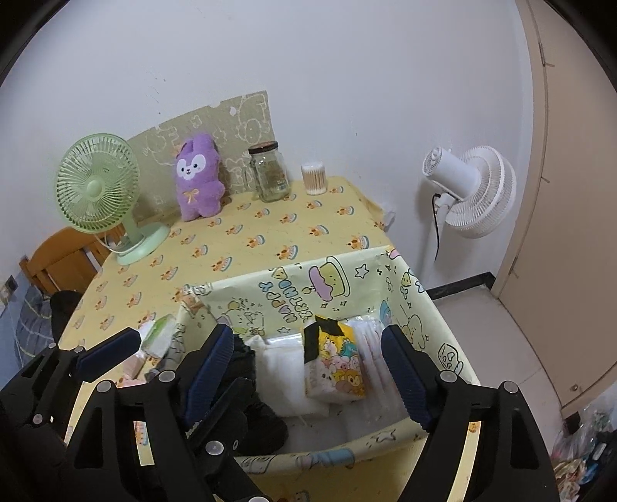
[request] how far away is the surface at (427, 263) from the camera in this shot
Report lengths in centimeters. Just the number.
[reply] 76
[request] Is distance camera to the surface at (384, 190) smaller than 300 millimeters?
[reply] No.
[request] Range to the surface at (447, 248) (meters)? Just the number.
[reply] 0.91
